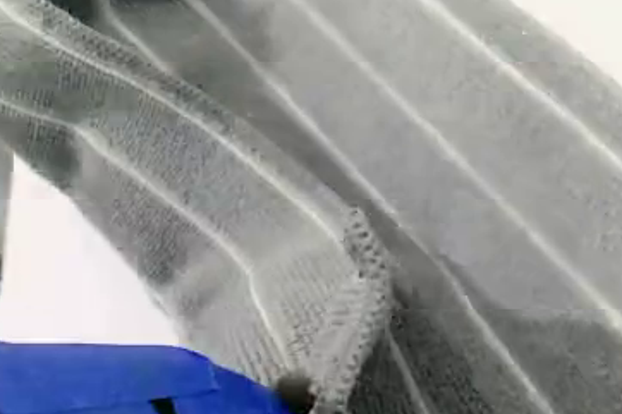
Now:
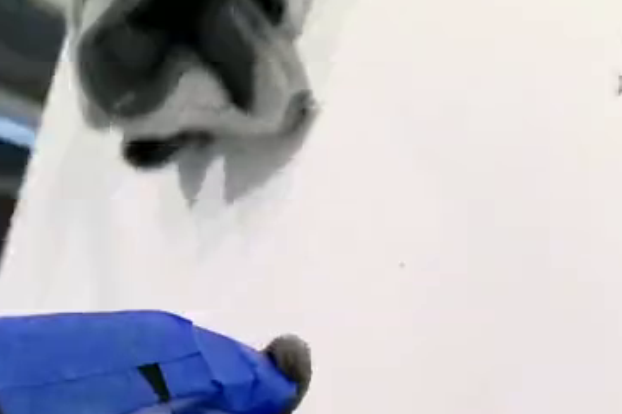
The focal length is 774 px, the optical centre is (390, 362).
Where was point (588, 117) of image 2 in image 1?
out of view
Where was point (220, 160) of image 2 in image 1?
hidden
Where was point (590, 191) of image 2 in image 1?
out of view
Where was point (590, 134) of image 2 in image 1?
out of view
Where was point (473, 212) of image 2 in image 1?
out of view
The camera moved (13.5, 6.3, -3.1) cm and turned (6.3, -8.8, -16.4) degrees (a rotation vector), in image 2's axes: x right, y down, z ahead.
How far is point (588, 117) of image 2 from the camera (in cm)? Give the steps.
Match in image 1: out of view, so can't triangulate
Depth ≈ 14.3 cm
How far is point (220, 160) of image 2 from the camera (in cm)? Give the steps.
Match in image 1: hidden, so can't triangulate
Depth ≈ 29.2 cm
